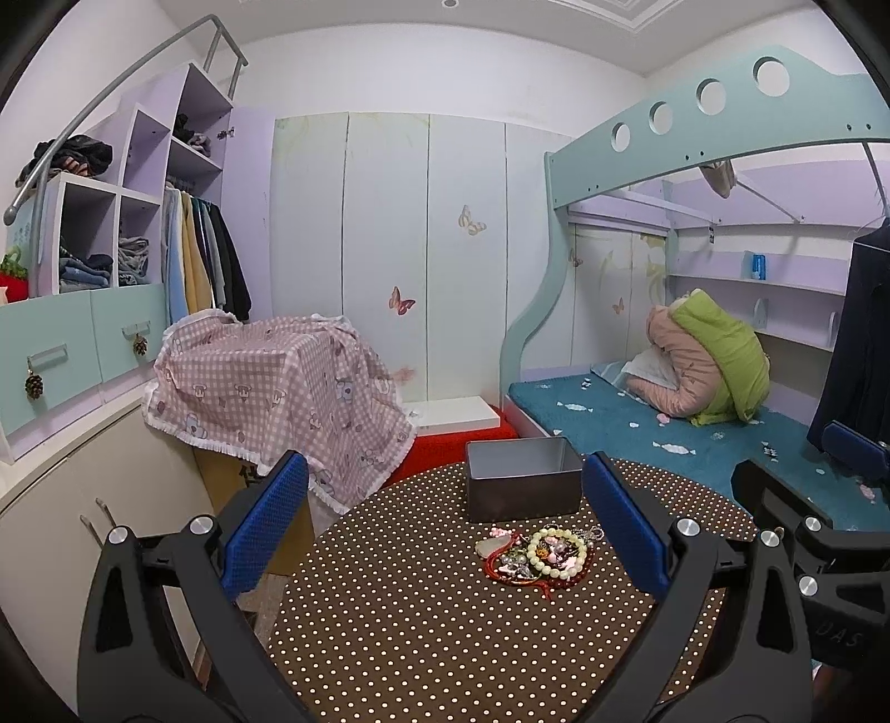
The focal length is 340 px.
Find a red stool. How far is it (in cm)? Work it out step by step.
Pixel: (451, 445)
Endpoints: (403, 461), (512, 426)
Apparent span = √((512 - 403)² + (461 - 426)²) = 114 px
Real span ≈ 49.3 cm
Distance from the camera = focal length · real span / apparent span = 340 · 49.3 / 114 = 147.0 cm
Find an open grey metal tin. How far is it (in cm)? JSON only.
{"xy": [523, 485], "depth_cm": 36.5}
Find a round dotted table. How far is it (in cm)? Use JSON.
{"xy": [434, 623], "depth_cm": 23.5}
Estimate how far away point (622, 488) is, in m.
0.08
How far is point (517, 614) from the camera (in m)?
0.24
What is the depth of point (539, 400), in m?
1.52
